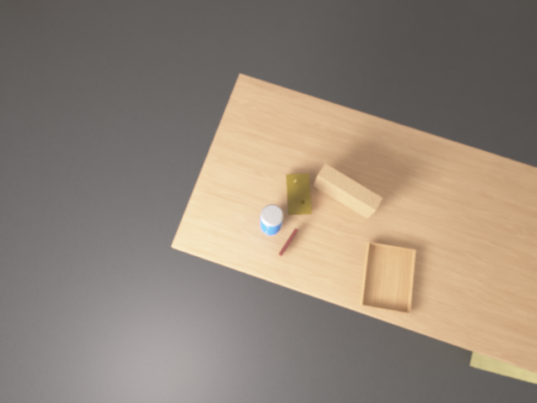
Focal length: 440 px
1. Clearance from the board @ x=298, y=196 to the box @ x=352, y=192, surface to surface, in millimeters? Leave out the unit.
11
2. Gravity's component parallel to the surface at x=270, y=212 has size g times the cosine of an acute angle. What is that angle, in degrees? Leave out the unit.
90
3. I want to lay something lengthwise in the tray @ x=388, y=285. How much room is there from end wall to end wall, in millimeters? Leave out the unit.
156
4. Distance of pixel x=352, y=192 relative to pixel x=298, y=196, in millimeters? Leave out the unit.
146
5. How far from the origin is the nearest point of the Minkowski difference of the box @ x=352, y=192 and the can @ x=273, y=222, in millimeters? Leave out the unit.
129
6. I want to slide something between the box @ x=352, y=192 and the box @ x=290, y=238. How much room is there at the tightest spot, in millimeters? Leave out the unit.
128
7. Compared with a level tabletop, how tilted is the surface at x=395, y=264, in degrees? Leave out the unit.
0
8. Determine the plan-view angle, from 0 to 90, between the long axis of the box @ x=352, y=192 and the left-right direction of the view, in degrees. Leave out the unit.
32
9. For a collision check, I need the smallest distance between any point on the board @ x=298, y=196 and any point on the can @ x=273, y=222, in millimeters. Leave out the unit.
26
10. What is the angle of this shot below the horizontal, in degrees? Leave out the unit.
76
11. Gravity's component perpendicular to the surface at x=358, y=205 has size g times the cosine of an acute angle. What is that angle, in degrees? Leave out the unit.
89
